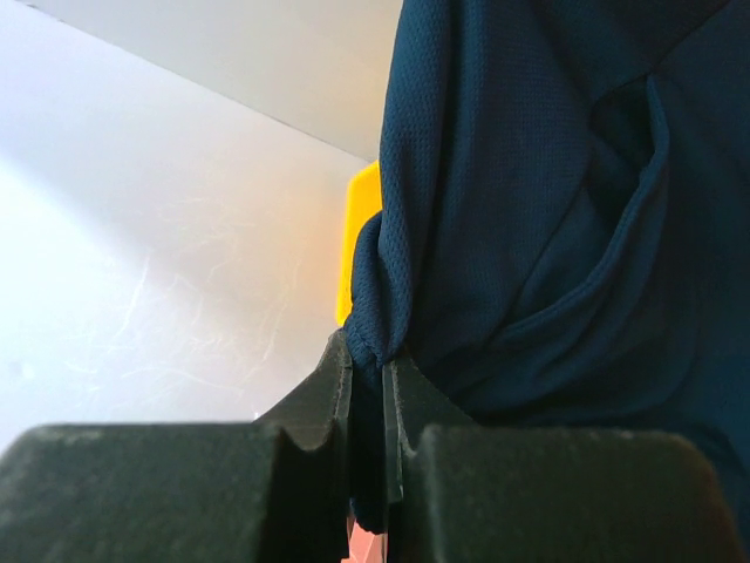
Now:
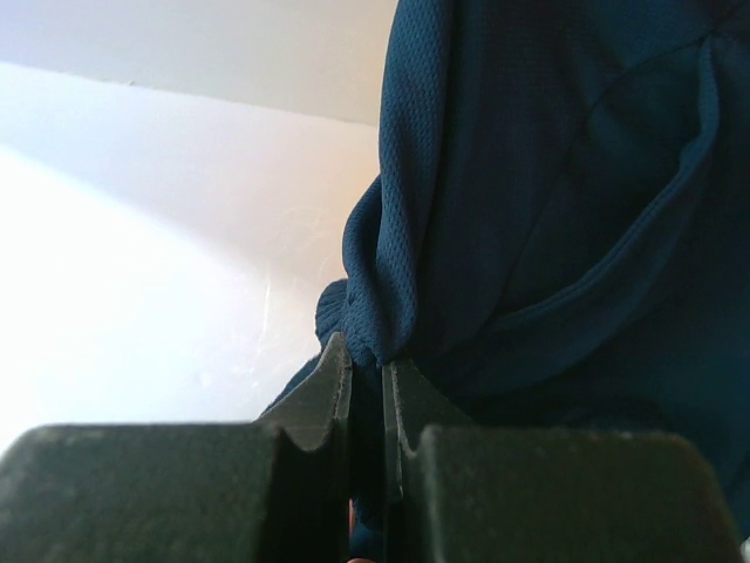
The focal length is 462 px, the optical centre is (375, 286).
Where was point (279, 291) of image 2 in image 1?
[154, 287]
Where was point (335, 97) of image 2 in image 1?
[274, 94]
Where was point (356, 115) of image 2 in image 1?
[294, 120]
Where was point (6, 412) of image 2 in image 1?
out of view
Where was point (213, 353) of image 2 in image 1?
[49, 342]
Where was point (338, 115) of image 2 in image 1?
[274, 114]
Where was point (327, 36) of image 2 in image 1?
[274, 23]
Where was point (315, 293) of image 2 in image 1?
[200, 298]
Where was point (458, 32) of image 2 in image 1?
moved
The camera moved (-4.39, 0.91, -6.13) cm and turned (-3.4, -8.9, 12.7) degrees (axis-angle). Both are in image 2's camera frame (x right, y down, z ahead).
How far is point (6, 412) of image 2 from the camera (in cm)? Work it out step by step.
Same point in image 1: out of view, so can't triangulate
Depth by eye ~ 52.9 cm
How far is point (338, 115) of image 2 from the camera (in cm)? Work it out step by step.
Same point in image 1: (274, 114)
Lens distortion: small
Without the rotation = (274, 114) rotated by (3.4, 8.9, -12.7) degrees = (307, 106)
Disparity in x = 307 - 338 = -31 px
Pixels from centre = 307 - 375 = -68 px
Depth = (focal length * move right - pixels from centre * move ahead) / disparity = (462 * (-4.39) - (-68) * (-6.13)) / (-31) = (-2028.18 - 416.84) / (-31) = -2445.02 / (-31) = 78.9 cm
